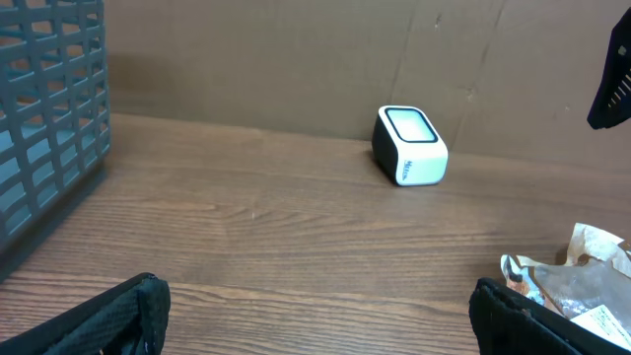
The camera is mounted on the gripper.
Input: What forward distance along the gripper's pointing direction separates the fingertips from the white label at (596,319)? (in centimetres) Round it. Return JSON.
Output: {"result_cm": 12}
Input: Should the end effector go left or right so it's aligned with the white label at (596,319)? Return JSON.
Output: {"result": "right"}
